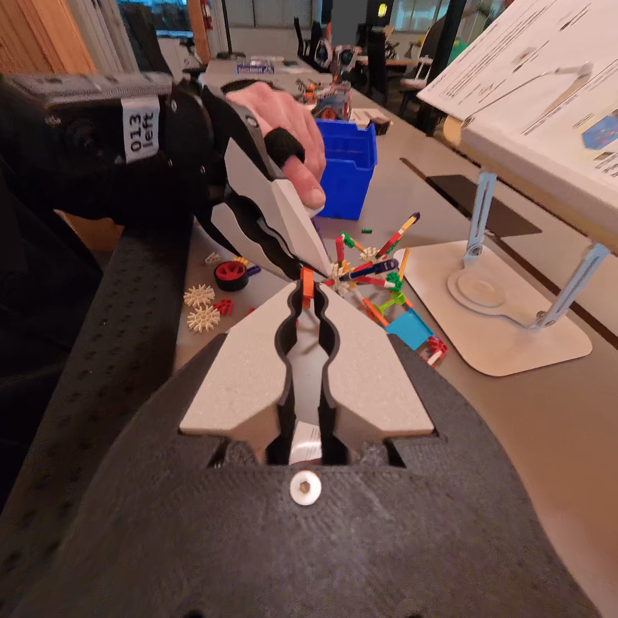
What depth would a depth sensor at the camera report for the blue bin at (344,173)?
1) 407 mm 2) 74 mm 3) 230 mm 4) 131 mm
1)
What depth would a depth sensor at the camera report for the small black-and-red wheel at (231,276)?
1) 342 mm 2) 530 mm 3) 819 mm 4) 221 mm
1)
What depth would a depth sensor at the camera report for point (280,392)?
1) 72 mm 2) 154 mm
1)
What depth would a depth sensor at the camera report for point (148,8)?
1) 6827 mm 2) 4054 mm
2)
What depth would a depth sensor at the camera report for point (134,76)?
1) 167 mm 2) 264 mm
1)
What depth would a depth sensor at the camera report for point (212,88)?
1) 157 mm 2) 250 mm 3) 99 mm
1)
